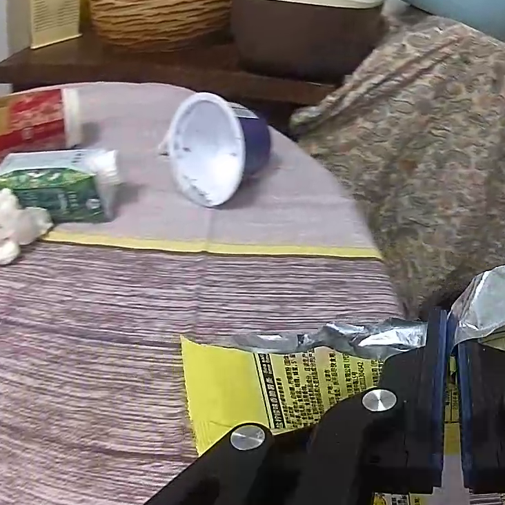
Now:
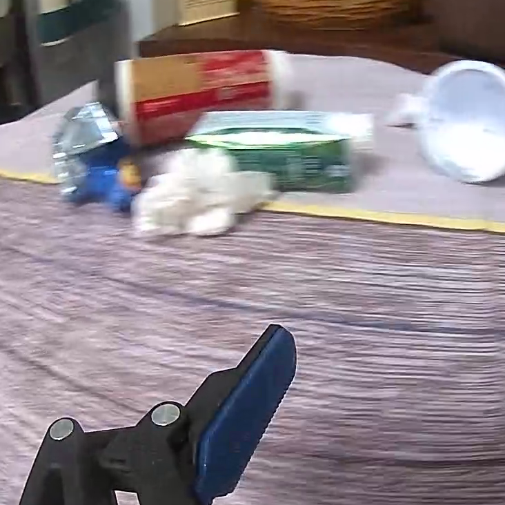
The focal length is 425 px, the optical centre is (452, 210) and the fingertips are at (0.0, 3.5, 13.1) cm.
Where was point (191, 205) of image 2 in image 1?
out of view
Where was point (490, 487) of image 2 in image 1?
[161, 477]
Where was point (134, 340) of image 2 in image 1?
out of view
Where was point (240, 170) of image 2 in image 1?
[22, 207]
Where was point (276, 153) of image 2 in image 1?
[49, 191]
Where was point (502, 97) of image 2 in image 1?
[229, 125]
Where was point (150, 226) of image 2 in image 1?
out of view
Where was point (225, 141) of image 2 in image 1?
[14, 181]
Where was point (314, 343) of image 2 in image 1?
[58, 353]
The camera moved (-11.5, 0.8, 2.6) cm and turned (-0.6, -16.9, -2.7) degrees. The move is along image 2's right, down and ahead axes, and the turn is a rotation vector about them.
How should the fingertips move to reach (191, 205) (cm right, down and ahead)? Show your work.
Same point in image 1: out of view, so can't triangulate
Estimated depth: about 22.9 cm
Right of the camera: about -16.3 cm
Down from the camera: about -0.3 cm
Offset = (right, down, depth) - fingertips = (-16.3, -0.3, 22.9) - (0.0, 3.5, 13.1) = (-16.3, -3.8, 9.8) cm
Between the fingers? no
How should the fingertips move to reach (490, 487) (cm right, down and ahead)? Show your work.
Same point in image 1: (161, 477)
Lens distortion: too large to triangulate
Estimated depth: about 14.9 cm
Right of the camera: about 1.6 cm
Down from the camera: about 11.6 cm
Offset = (right, down, depth) - fingertips = (1.6, 11.6, 14.9) - (0.0, 3.5, 13.1) = (1.6, 8.1, 1.8) cm
Between the fingers? no
